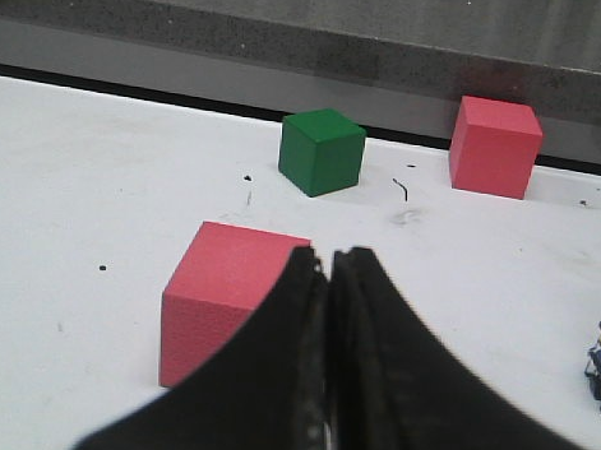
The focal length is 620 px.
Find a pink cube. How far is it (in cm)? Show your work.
Pixel: (498, 134)
Endpoints: (487, 193), (502, 102)
Size in pixels = √((502 - 487)² + (193 - 102)²) = 92 px
True size ≈ 7.9 cm
Distance from the camera = focal length · true size / size in pixels = 620 · 7.9 / 92 = 53.2 cm
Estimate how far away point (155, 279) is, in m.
0.374
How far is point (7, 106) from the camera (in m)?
0.547
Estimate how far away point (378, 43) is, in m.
0.548
